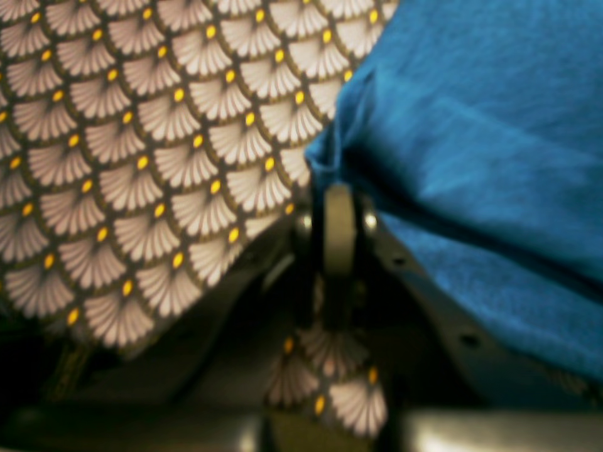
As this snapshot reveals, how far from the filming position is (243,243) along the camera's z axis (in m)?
0.17

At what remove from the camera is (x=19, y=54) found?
0.646 ft

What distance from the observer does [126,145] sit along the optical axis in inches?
7.10

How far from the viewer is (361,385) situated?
14.7 cm

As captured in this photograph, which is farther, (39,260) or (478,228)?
(39,260)

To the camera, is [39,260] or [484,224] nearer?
[484,224]

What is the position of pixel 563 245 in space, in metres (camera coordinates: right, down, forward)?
(0.111, 0.008, 0.135)

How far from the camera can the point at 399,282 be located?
0.07 metres

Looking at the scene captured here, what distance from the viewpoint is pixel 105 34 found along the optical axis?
19.6 centimetres

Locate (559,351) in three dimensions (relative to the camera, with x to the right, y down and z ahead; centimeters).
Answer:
(10.3, 5.0, 12.7)

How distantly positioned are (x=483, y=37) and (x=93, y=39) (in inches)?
8.14

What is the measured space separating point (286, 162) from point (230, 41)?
3.06 inches

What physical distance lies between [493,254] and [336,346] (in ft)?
0.26

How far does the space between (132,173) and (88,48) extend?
0.261 ft

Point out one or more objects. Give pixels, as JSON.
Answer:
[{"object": "fabric", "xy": [521, 188]}]

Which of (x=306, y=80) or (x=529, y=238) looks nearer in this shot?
(x=529, y=238)

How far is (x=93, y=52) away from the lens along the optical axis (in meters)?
0.19

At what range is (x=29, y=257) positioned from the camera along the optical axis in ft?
0.56
